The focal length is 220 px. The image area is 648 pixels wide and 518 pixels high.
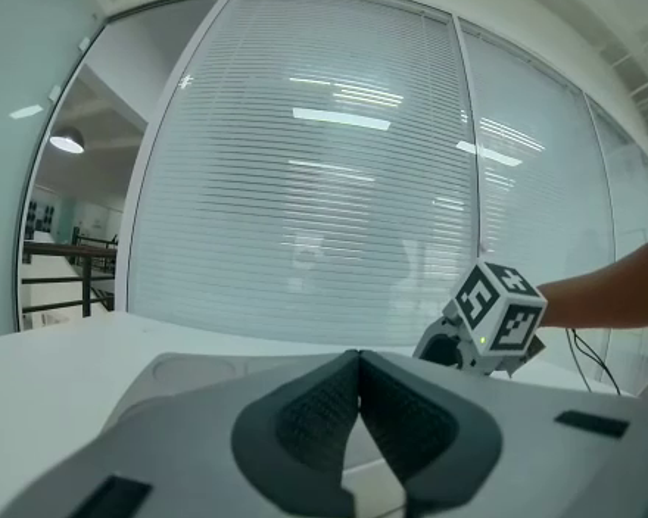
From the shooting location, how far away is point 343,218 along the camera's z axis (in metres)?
0.600

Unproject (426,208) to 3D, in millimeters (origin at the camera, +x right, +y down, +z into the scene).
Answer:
(301, -149, 600)

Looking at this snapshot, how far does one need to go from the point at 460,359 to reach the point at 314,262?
16.94 inches

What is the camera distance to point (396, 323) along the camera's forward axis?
597 mm

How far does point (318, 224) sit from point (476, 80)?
88.6cm

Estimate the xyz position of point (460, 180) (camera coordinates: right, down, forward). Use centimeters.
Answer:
(43.3, -25.1, 60.1)

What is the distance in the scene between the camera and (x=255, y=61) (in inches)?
23.62

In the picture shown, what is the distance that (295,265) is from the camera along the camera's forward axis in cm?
59.9

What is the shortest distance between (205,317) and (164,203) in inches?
13.92

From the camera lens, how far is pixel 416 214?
600 mm

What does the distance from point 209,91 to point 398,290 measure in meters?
0.879

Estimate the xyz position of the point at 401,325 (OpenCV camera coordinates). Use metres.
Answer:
(0.215, 0.194, 0.597)

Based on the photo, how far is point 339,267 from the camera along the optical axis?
599 millimetres

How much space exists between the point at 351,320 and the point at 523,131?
3.308 ft

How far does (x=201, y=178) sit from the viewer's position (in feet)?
1.958

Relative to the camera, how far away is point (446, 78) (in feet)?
1.988

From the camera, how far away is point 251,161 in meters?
0.599

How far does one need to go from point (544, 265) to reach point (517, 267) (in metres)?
0.158
